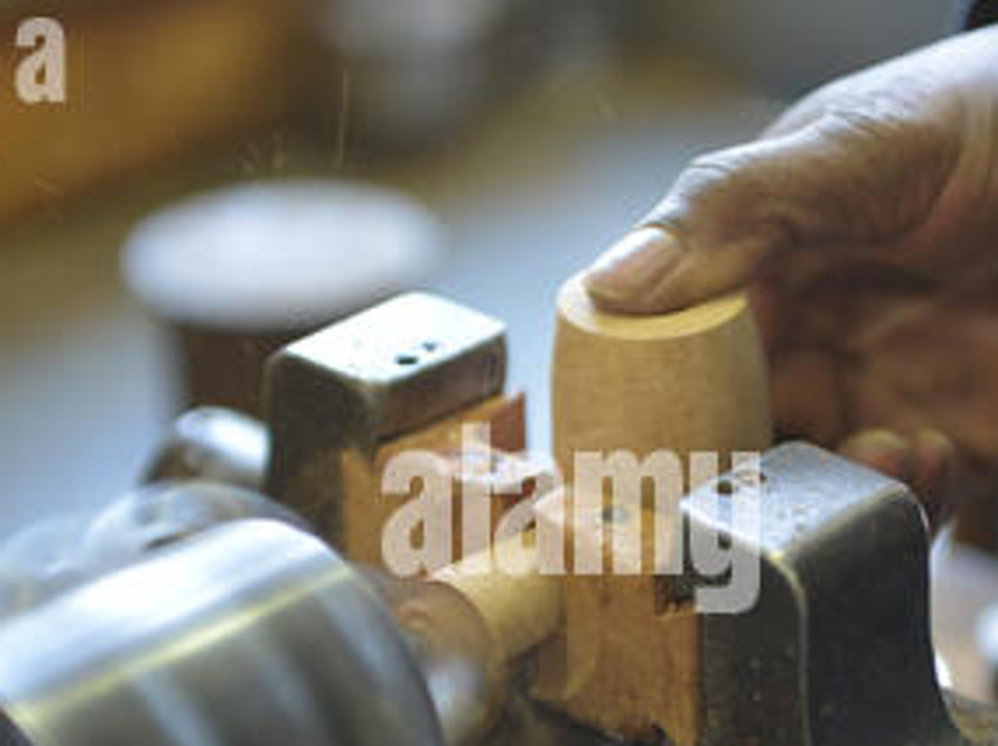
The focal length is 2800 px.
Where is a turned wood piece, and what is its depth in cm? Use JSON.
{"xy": [660, 383], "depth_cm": 43.6}
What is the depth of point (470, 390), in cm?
46.5
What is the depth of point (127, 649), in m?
0.361
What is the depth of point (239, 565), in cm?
37.9
